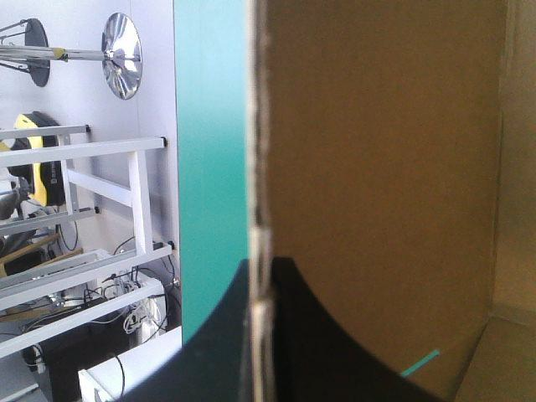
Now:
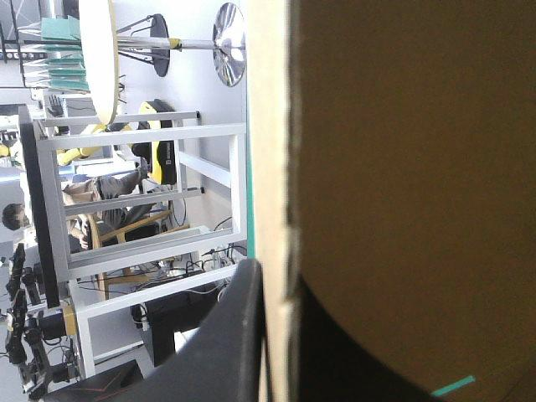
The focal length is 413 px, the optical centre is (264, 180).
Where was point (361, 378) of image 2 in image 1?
on the gripper
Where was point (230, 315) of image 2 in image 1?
on the gripper
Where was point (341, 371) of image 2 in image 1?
on the gripper
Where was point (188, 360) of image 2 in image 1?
on the gripper
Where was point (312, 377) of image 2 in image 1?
on the gripper
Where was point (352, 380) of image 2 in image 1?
on the gripper
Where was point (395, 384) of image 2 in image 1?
on the gripper
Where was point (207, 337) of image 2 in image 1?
on the gripper
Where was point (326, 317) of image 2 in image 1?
on the gripper
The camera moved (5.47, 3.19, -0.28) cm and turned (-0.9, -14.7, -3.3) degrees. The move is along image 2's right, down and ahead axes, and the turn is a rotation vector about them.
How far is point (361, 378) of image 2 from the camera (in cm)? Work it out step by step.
Same point in image 1: it moves with the camera, so can't triangulate
Depth by eye ≈ 6.3 cm
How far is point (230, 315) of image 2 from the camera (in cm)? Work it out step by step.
Same point in image 1: it moves with the camera, so can't triangulate
Depth by eye ≈ 8.6 cm
